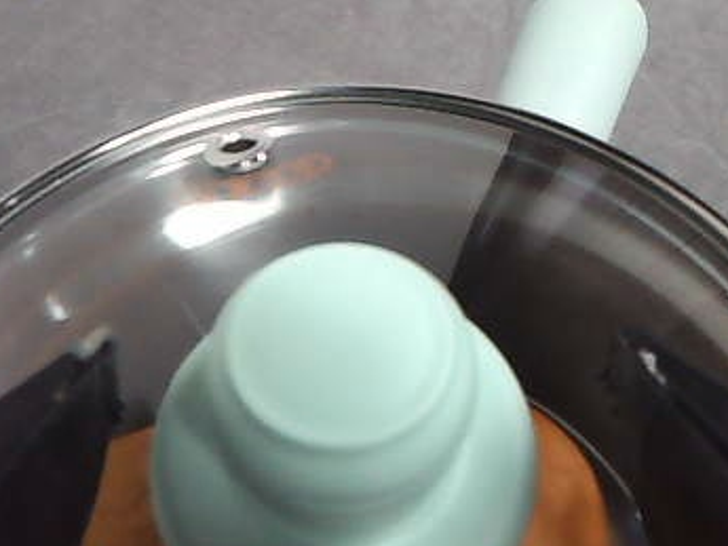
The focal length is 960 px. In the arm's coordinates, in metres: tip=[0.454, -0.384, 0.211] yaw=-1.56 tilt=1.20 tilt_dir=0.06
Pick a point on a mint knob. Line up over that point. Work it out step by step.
Mint knob: at (347, 439)
Going straight down, the gripper lands at: (371, 363)
Error right in the image ≈ -0.002 m
Error up in the image ≈ -0.017 m
Image right, in the arm's axes = (cos(yaw), sin(yaw)) = (cos(-1.56), sin(-1.56)) = (0.011, -1.000)
Image up, in the arm's axes = (-sin(yaw), cos(yaw)) = (1.000, 0.011)
Move = error right × image right + error up × image up = -0.002 × (0.011, -1.000) + (-0.017) × (1.000, 0.011) = (-0.017, 0.002) m
New position = tip + move = (0.454, -0.384) + (-0.017, 0.002) = (0.437, -0.382) m
Distance to move = √((-0.017)² + 0.002²) = 0.017 m
Lined up before the move (within 0.02 m)? 0.017 < 0.02, so yes
